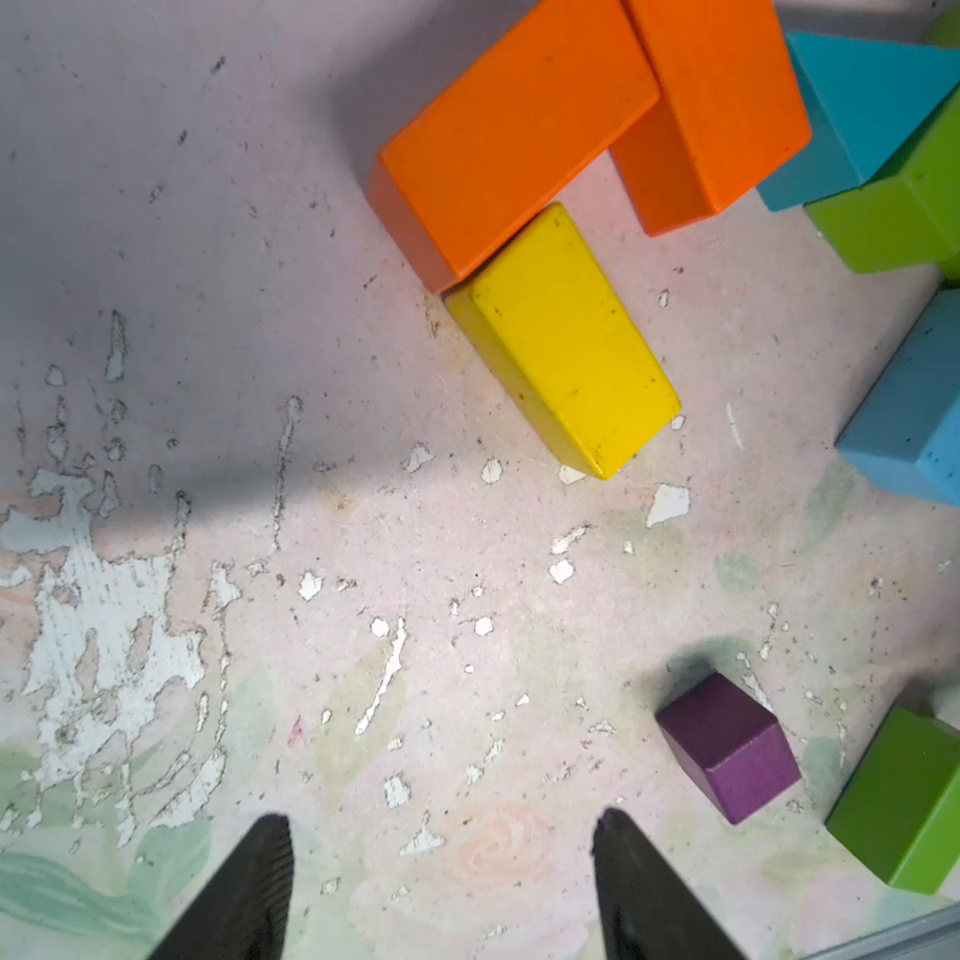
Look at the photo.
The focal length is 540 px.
How far away from the viewer does the yellow brick at <546, 322> sit (inches)?
Close to 5 inches.
Check whether the width of the purple cube at <722, 731> is under 2 inches.
Yep.
What distance separates the purple cube at <722, 731> from the camera (inches)?
Looks like 7 inches.
